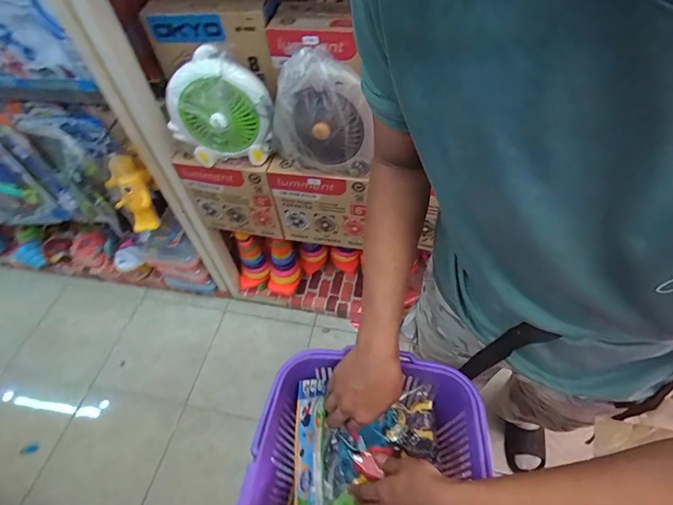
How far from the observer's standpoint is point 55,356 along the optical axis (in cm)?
161.4

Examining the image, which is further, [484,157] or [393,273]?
[393,273]

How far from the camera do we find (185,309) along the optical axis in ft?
5.346

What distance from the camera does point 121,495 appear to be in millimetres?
1188

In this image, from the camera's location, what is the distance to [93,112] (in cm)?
103.2

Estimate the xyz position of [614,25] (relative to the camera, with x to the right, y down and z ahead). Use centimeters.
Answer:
(13.4, -10.9, 17.5)

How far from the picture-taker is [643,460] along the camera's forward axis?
0.977 feet

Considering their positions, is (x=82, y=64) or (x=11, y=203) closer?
(x=82, y=64)

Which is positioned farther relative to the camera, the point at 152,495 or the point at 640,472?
the point at 152,495

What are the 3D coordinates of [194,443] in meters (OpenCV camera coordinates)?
(-0.496, 0.666, 1.275)

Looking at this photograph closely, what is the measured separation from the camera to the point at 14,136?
3.691 ft

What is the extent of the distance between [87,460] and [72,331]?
2.141 ft

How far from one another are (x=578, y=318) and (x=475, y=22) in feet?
0.881

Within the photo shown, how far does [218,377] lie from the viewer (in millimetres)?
1426

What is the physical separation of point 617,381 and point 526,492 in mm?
171

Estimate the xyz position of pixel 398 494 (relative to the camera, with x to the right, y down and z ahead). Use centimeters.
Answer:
(7.4, 28.8, 43.4)

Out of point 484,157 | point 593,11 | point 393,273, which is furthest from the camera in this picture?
point 393,273

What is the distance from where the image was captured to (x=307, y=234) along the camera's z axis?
112.0 cm

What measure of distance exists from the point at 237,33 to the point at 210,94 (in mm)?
154

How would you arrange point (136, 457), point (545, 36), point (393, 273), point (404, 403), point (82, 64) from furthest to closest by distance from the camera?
point (136, 457)
point (82, 64)
point (404, 403)
point (393, 273)
point (545, 36)

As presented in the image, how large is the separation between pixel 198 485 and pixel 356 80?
1.274 m

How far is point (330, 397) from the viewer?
1.708 feet

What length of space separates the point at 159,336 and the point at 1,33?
3.619 ft
